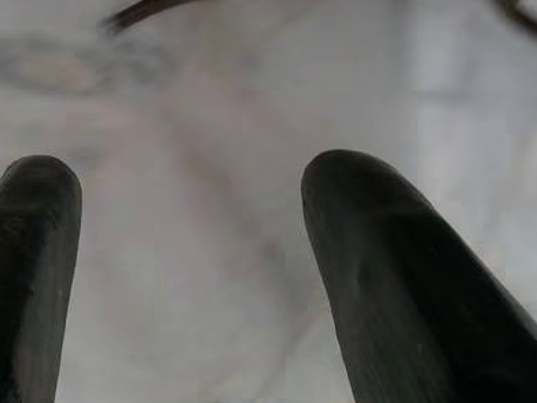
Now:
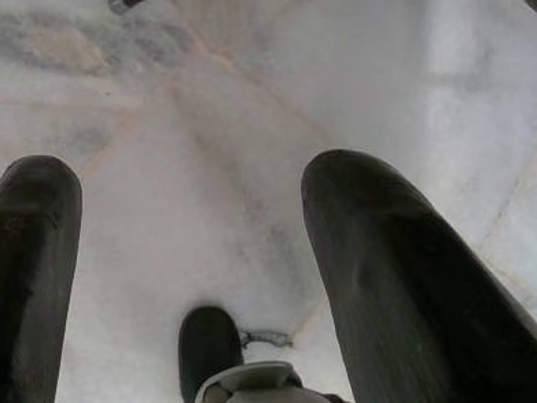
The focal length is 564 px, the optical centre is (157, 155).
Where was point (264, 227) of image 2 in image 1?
[258, 243]
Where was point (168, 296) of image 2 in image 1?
[164, 313]
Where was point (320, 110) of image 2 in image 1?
[309, 127]
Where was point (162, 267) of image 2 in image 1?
[158, 284]
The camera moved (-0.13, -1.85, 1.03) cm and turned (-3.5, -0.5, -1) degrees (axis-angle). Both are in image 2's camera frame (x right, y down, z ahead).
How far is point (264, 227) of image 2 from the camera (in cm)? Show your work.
Same point in image 1: (258, 243)
Lens distortion: small
Corrected for the turn = (258, 243) rotated by (3.5, 0.5, 1) degrees = (261, 210)
Shift in y = 210 - 227 = -17 px
Pixels from centre = 210 - 155 = 55 px
Depth = (focal length * move down - pixels from centre * move ahead) / shift = (564 * (-1.85) - 55 * 1.03) / (-17) = (-1043.4 - 56.65) / (-17) = -1100.05 / (-17) = 64.7 cm
